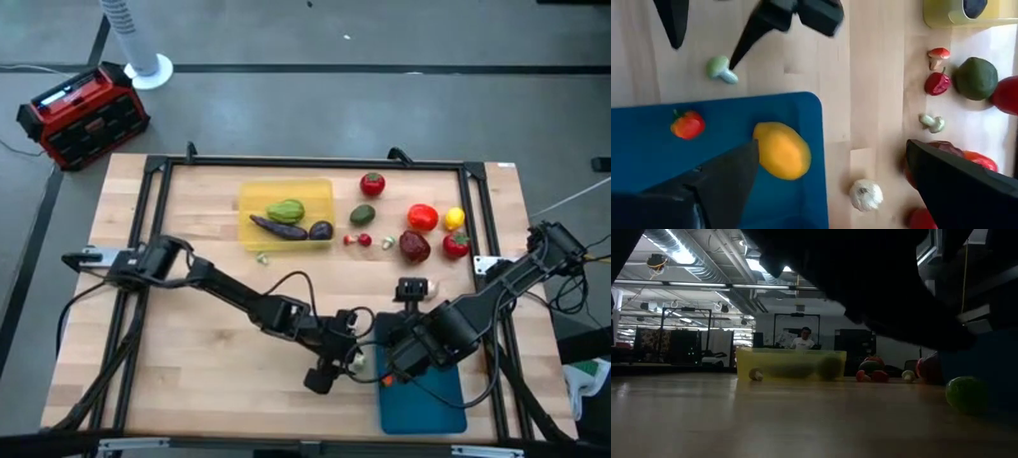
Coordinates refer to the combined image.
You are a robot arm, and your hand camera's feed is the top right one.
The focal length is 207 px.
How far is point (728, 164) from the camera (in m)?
0.077
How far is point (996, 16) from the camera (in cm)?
36.5
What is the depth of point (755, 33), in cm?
16.5
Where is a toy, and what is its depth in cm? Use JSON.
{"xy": [720, 69], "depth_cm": 22.8}
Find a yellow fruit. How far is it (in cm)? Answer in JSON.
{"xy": [781, 151], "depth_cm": 22.6}
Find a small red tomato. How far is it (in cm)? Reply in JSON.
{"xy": [686, 124], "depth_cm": 22.0}
